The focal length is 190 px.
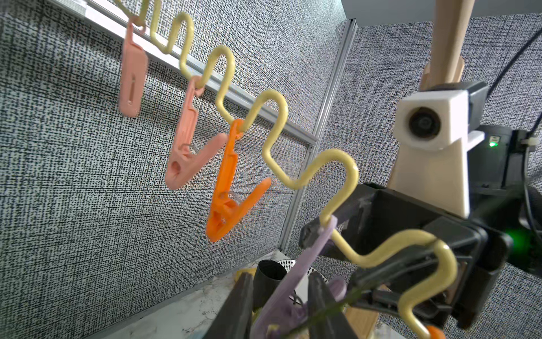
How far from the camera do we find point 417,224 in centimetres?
13.4

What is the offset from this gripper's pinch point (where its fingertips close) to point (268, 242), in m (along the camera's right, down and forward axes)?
(-0.032, 0.221, 0.686)

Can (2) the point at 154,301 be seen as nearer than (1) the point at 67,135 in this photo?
No

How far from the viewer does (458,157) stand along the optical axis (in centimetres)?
12.6

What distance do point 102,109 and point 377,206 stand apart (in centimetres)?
37.8

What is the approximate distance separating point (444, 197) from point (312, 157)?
2.199 ft

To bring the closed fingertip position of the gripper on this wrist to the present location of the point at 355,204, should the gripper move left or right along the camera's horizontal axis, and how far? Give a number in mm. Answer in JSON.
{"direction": "right", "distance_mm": 61}

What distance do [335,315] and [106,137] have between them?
0.373m

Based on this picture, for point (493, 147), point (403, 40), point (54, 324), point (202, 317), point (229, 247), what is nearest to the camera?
point (493, 147)

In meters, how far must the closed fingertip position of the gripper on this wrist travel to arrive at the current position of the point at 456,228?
0.109

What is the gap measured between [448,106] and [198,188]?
1.471 ft

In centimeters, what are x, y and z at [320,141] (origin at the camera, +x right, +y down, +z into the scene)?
(18.8, -12.3, 81.3)

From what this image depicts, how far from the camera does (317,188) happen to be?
2.644 feet

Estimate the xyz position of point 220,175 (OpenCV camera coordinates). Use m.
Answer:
(-0.023, 0.001, 0.079)

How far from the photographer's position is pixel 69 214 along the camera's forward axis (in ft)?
0.920

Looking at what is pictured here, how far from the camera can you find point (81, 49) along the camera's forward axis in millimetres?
244

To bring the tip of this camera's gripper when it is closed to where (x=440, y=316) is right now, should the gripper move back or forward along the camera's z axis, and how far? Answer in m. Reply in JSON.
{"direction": "forward", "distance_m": 0.026}

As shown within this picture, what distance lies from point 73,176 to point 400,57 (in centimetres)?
93.4

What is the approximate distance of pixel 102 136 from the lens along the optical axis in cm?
28.6

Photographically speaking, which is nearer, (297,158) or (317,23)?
(317,23)

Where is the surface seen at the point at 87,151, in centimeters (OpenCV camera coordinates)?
(-27.9, -2.9, 27.7)

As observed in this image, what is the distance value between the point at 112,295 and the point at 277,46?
63.8 cm

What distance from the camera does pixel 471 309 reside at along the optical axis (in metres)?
0.120

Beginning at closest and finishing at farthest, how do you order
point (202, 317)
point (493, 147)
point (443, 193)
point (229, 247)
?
point (443, 193) < point (493, 147) < point (202, 317) < point (229, 247)

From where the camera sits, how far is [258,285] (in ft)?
1.523

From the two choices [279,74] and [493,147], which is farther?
[279,74]

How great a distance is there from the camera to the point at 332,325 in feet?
0.205
